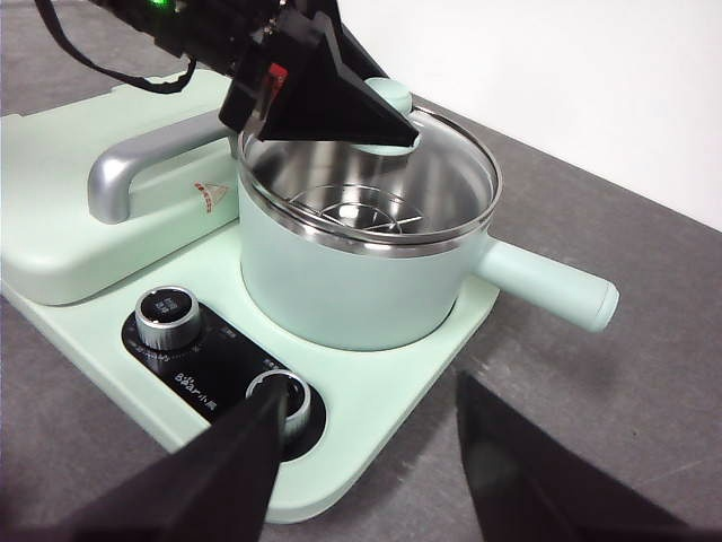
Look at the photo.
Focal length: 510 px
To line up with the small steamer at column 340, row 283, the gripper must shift left.
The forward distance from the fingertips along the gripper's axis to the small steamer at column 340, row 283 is 14.6 centimeters.
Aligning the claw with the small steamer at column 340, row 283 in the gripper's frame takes 1.7 centimeters to the left and 3.3 centimeters down.
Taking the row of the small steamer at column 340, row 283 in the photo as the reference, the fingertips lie below it.
